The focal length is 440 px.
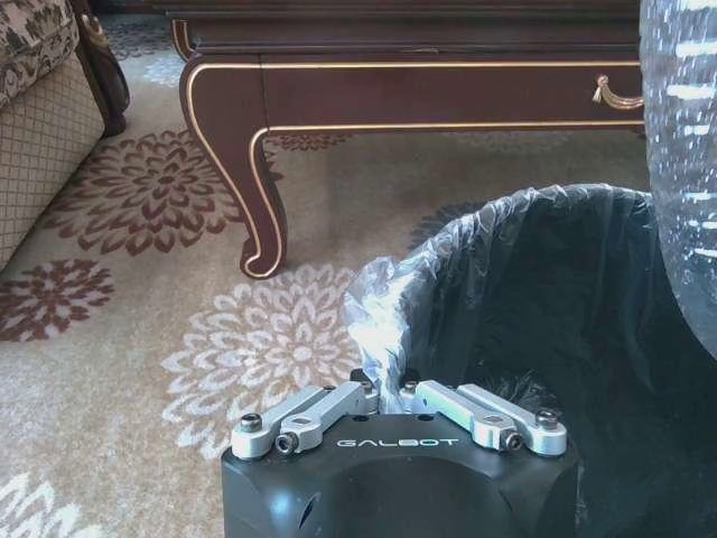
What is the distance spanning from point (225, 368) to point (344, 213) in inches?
18.90

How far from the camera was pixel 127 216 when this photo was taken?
1.035 m

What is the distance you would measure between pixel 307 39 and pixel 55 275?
70.0cm

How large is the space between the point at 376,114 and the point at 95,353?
0.617 metres

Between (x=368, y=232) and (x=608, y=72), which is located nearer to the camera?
(x=608, y=72)

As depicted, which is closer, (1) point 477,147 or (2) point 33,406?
(2) point 33,406

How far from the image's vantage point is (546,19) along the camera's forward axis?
589 mm

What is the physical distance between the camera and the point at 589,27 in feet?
1.982

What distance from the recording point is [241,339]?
0.780 m

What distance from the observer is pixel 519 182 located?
1.176 metres

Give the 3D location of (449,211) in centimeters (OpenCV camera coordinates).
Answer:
(21.5, -15.6, 107.2)

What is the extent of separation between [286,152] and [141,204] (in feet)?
1.365

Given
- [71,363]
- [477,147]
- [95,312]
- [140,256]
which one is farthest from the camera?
[477,147]

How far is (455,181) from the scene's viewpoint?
1.173 metres

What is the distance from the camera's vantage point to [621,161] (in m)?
1.270

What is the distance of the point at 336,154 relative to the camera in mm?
1269

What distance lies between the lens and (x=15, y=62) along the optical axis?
0.785 metres

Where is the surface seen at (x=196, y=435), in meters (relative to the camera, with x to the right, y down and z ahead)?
(-0.243, 0.236, 0.648)

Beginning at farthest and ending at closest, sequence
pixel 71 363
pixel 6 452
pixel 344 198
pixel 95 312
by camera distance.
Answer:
pixel 344 198 > pixel 95 312 > pixel 71 363 > pixel 6 452

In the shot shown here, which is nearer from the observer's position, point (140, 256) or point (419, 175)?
point (140, 256)

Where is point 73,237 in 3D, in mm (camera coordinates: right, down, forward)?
(-641, -86, 975)

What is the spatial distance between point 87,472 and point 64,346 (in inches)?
10.04

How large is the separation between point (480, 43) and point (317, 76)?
9.15 inches
